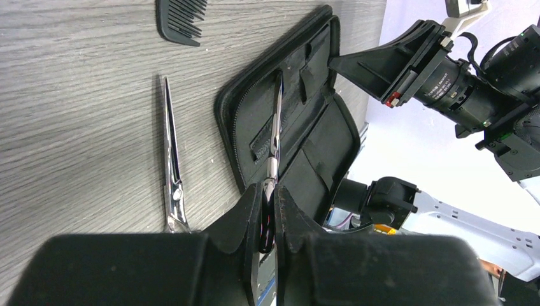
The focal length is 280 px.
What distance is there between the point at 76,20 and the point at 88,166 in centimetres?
6.2

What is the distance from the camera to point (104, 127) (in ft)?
0.42

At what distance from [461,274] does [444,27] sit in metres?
0.34

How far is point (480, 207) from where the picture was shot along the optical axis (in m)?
0.72

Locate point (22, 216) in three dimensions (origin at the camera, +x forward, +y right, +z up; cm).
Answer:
(10.9, -9.9, -2.5)

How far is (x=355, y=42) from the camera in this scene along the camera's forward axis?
469mm

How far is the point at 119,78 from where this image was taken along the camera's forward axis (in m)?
0.13

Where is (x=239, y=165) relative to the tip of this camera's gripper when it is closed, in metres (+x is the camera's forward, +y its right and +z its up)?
(0.076, -0.021, 0.009)

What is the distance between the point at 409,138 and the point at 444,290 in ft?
2.61

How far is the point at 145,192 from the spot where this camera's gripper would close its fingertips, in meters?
0.07

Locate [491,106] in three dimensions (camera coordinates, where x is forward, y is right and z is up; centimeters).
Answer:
(32.2, 26.2, 5.5)

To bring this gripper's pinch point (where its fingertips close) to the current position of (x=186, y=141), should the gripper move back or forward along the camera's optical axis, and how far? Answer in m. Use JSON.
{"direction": "forward", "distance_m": 0.029}

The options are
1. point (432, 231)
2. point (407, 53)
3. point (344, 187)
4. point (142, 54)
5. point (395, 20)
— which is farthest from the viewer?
point (395, 20)

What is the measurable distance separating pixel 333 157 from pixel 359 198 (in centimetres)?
16.4

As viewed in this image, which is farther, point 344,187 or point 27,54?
point 344,187

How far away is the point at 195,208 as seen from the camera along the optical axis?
7.97 inches

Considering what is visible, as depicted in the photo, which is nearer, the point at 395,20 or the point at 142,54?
the point at 142,54

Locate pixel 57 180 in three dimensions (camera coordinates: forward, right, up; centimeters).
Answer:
(11.6, -9.1, -1.1)

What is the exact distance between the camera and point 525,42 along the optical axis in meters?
0.28

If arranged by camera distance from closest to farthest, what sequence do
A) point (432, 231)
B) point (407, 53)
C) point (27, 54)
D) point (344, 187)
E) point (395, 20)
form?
point (27, 54) → point (407, 53) → point (432, 231) → point (344, 187) → point (395, 20)

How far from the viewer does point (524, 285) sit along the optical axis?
427 mm

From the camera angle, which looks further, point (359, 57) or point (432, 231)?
point (432, 231)

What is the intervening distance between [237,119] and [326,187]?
8.44 inches

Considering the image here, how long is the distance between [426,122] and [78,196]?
760 millimetres

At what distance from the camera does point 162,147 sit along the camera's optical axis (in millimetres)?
162

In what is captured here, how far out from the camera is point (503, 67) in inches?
11.63

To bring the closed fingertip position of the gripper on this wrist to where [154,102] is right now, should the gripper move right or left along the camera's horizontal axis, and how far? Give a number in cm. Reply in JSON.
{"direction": "left", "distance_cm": 6.0}
